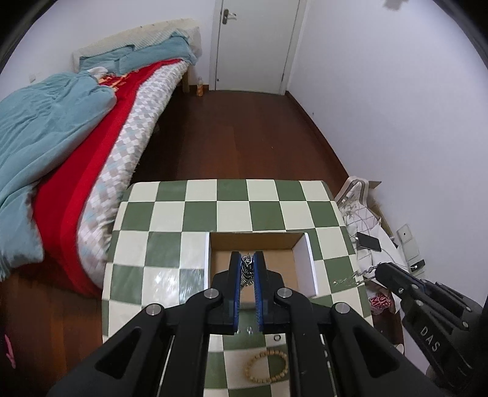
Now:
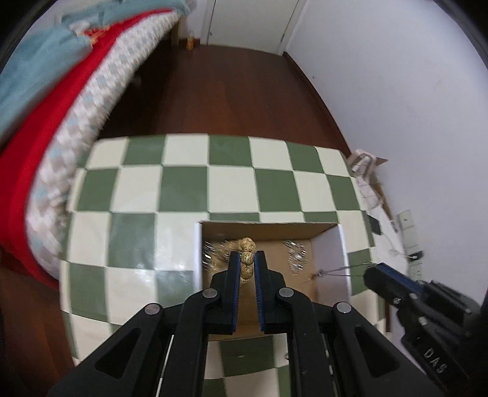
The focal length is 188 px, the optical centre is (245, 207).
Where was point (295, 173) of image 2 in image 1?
[281, 202]
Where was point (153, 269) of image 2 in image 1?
[178, 268]
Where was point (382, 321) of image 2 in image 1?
[369, 318]
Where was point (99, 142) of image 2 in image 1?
[136, 183]
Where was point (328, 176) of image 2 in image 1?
[309, 202]
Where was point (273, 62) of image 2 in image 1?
[276, 102]
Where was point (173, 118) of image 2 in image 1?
[189, 163]
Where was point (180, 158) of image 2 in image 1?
[197, 196]
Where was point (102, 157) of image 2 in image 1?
[138, 195]
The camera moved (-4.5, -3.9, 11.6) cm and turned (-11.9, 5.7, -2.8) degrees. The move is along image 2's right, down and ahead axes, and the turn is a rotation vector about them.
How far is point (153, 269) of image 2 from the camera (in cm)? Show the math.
In image 1: (178, 268)
Lens distortion: too large to triangulate
Depth by eye ≈ 21.0 cm
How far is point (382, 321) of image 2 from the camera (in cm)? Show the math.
In image 1: (369, 318)
Lens distortion: too large to triangulate
Depth by eye ≈ 24.9 cm
